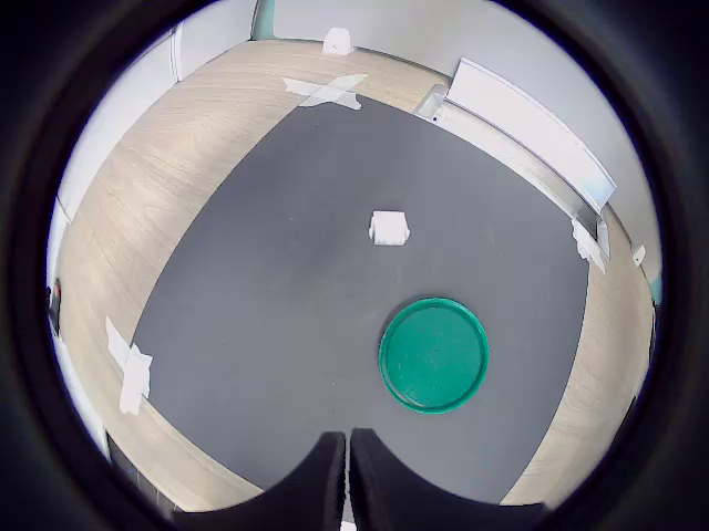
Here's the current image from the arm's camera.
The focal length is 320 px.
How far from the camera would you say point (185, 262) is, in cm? 22.5cm
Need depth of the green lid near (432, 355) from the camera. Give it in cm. 21.7cm
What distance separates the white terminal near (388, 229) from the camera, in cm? 23.8cm
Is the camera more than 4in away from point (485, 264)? Yes
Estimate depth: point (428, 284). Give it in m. 0.237m
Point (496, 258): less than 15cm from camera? No
